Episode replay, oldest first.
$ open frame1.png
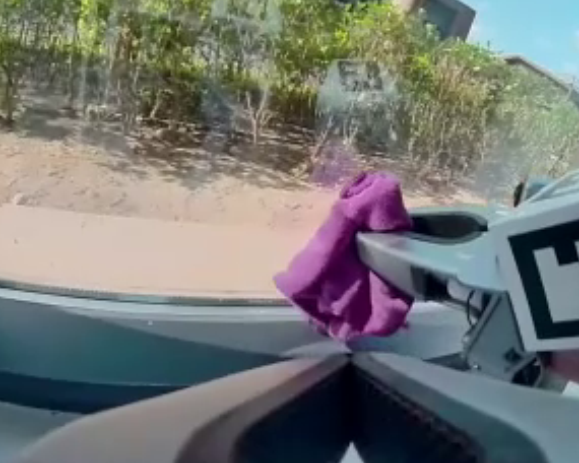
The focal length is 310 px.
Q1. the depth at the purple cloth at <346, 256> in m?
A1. about 0.223 m

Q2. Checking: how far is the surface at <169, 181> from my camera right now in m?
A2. about 0.845 m

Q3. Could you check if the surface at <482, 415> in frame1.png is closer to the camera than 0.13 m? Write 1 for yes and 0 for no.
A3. 1

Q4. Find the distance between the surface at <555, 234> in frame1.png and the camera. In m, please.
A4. about 0.088 m

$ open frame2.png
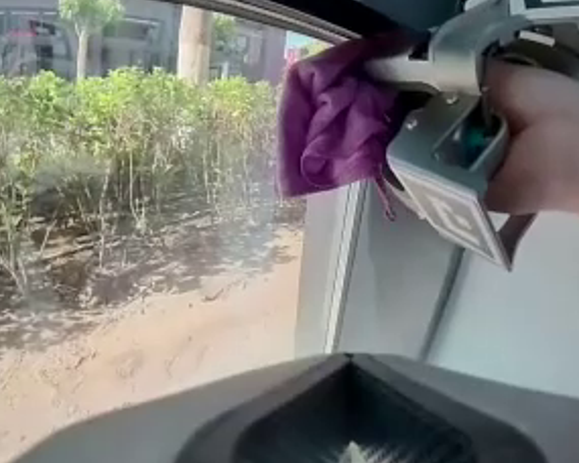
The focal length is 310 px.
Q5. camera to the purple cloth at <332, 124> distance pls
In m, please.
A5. about 0.195 m

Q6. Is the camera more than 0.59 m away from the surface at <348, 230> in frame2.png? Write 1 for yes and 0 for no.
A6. 0

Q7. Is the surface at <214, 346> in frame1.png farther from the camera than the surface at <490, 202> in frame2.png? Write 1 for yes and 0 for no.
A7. 1

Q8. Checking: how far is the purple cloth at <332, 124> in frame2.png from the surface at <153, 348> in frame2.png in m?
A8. about 0.867 m

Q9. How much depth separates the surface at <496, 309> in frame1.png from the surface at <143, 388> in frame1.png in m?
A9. about 0.083 m

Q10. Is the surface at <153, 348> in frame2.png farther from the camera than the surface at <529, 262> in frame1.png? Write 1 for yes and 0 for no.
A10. 1

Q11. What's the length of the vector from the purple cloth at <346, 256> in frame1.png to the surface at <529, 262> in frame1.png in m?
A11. about 0.135 m

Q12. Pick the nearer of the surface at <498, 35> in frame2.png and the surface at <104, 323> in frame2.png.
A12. the surface at <498, 35> in frame2.png

